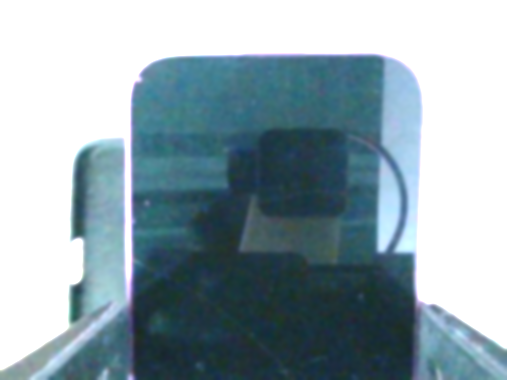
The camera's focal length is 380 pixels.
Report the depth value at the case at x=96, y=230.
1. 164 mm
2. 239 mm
1

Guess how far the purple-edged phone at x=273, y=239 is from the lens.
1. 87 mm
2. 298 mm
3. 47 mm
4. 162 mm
1

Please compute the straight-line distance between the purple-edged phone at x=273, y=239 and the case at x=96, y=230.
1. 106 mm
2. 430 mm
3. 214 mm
1

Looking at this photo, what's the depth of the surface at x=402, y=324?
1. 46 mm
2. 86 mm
2

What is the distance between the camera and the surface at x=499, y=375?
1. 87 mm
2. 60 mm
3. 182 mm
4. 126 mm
2

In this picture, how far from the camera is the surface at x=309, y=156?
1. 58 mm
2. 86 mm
2

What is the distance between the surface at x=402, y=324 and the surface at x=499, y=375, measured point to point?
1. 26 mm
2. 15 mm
1

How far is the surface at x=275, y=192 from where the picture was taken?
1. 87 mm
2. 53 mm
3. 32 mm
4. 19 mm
1

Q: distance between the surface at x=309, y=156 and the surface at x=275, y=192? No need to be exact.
12 mm.

